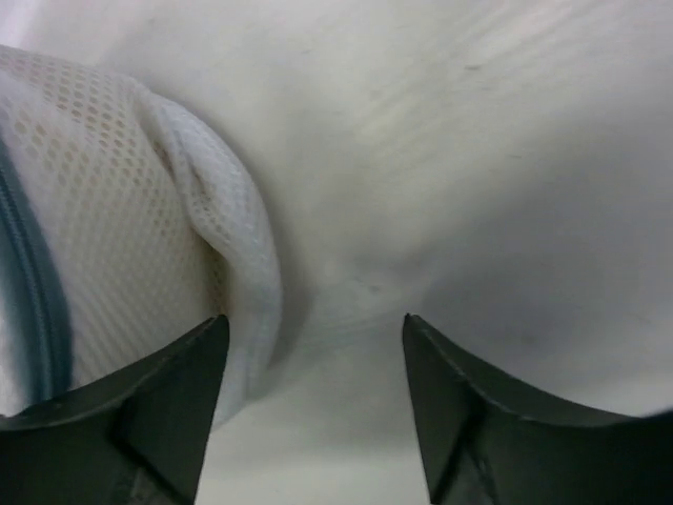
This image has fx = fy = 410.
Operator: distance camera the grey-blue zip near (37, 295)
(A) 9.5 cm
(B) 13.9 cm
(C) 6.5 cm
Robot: A
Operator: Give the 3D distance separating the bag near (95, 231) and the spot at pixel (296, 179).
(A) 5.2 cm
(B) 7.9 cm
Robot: B
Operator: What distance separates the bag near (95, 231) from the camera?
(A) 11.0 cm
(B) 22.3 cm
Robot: A
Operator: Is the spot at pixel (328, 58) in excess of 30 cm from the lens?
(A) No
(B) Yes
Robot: A
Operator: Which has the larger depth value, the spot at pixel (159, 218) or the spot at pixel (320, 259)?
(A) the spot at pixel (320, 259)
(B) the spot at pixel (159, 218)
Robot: A
